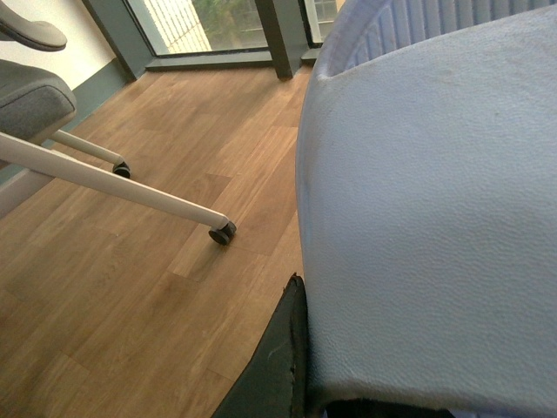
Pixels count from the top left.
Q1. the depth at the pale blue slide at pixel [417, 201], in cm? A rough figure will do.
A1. I'd estimate 6 centimeters.

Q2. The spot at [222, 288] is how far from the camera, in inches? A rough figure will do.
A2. Depth: 27 inches.

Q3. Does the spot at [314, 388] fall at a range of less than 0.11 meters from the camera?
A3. yes

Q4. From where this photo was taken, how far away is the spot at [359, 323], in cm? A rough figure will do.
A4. Roughly 7 centimeters from the viewpoint.

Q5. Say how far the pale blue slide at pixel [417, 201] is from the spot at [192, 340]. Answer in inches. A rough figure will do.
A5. The distance is about 25 inches.

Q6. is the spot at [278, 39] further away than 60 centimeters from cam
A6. yes

